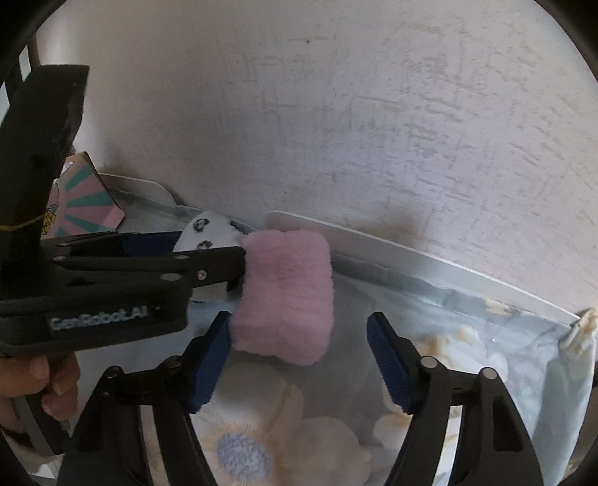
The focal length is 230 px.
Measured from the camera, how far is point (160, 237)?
0.143 metres

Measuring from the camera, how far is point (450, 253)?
4.36 inches

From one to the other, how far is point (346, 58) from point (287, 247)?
93 millimetres

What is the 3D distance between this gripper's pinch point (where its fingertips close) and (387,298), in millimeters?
58

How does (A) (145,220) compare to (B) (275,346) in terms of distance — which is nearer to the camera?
(B) (275,346)

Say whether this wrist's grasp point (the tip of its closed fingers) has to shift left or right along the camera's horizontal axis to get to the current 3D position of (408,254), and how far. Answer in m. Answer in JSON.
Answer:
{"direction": "right", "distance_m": 0.062}

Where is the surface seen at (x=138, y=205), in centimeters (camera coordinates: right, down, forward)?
(-17.6, -4.8, 20.1)

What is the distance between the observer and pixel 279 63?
67 millimetres

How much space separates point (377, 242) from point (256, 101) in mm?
97

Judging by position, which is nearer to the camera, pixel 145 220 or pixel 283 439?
pixel 283 439

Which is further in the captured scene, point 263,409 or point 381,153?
point 263,409

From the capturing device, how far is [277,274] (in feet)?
0.380

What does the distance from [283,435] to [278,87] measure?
0.173 metres

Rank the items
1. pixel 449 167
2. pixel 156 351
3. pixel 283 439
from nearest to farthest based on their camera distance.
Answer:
1. pixel 449 167
2. pixel 283 439
3. pixel 156 351

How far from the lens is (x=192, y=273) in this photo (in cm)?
9.0

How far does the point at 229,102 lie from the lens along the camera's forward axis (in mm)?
87

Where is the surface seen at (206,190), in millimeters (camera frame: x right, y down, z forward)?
(-64, -41, 144)

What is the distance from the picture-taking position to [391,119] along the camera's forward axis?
7.2 cm

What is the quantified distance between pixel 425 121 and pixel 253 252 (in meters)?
0.103

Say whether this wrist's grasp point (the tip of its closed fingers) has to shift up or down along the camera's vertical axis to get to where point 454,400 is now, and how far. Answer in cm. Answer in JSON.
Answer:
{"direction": "down", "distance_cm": 2.0}

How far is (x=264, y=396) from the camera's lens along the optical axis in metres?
0.115

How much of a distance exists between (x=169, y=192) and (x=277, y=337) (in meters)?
0.146

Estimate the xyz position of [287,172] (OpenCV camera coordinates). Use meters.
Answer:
(-0.006, -0.039, 0.112)

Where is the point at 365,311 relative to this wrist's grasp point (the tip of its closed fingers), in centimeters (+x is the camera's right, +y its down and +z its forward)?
(4.0, 0.4, 0.9)

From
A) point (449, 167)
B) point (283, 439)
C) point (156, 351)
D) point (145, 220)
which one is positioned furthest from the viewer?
point (145, 220)

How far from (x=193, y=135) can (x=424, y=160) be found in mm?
119

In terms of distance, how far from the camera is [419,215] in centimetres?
10.3
